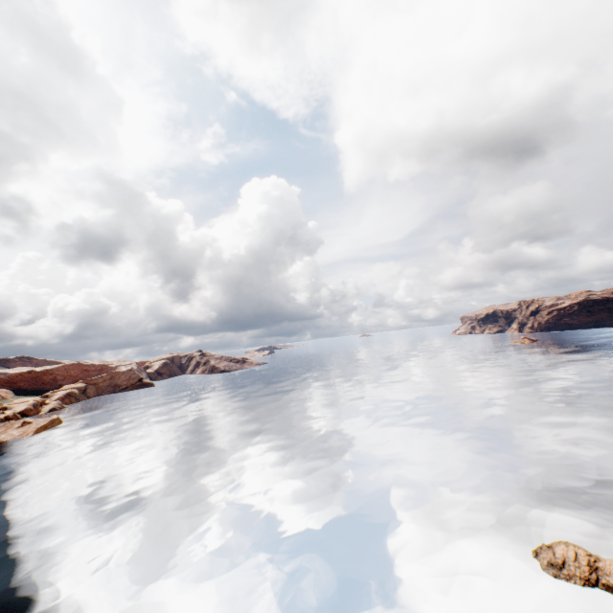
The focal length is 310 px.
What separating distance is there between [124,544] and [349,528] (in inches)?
570

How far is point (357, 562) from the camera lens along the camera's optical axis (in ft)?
51.7

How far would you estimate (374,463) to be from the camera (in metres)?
27.0

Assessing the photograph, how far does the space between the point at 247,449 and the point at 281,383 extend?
45.1 meters

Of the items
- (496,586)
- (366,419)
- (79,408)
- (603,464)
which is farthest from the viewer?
(79,408)

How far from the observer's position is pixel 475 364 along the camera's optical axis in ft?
236

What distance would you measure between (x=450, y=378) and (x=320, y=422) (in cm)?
3181

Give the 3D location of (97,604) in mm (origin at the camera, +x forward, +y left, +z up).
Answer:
(15117, 10322, -14716)

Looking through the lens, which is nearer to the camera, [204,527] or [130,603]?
[130,603]

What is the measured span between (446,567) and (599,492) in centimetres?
1219

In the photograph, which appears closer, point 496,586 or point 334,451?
point 496,586

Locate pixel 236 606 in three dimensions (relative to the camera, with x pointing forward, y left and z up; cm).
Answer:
(1403, 322, -1375)

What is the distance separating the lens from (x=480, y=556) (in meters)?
15.2

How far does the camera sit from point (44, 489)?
2992cm

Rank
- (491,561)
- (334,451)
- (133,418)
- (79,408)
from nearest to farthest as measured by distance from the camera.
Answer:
1. (491,561)
2. (334,451)
3. (133,418)
4. (79,408)

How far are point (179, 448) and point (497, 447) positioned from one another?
112ft

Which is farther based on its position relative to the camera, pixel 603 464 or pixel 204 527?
pixel 603 464

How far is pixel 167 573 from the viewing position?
54.7ft

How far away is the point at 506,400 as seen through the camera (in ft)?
133

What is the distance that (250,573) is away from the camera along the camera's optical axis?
15.9 m

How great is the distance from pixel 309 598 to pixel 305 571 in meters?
1.63

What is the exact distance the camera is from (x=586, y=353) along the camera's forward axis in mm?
67750

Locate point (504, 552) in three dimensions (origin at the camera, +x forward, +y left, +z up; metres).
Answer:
(15.30, -9.88, -12.27)
